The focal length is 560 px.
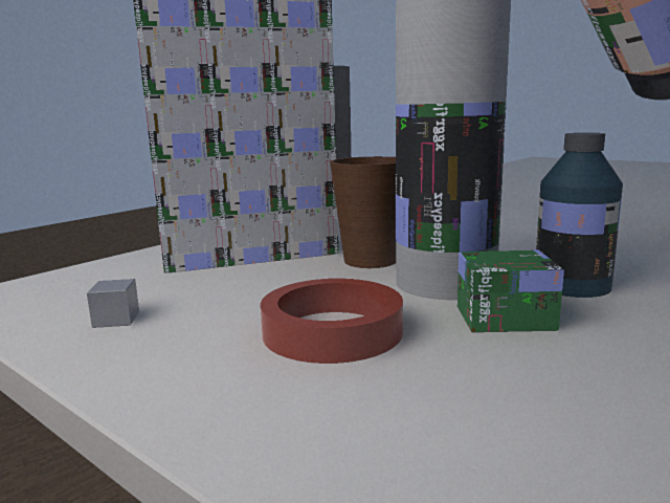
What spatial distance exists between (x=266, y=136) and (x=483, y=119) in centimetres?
21.9

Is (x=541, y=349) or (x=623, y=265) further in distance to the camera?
(x=623, y=265)

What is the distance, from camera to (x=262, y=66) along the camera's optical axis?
0.53 metres

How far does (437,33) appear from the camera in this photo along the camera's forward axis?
15.97 inches

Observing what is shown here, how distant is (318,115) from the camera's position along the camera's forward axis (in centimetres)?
55.8

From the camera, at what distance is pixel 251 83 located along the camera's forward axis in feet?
1.74

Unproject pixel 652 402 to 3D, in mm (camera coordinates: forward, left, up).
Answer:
(296, -168, -80)

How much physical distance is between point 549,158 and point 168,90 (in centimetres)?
116.3

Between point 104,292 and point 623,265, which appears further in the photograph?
point 623,265

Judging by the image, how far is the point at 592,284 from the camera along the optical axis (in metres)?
0.45

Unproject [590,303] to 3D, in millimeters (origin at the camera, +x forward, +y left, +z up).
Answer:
(439, -201, -41)

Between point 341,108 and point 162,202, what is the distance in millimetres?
1874

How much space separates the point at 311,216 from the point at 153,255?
0.610ft

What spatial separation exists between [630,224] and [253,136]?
478mm

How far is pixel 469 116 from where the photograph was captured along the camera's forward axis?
1.370ft

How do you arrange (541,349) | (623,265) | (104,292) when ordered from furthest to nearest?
(623,265)
(104,292)
(541,349)

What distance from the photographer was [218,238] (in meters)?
0.56

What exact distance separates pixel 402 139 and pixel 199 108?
0.658ft

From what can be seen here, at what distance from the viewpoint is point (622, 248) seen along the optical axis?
0.59 metres

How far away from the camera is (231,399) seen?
312 mm

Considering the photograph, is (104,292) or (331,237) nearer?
(104,292)

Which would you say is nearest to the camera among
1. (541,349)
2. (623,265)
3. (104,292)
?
(541,349)

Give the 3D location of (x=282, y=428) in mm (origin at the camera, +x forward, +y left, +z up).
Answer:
(283, 27, -90)
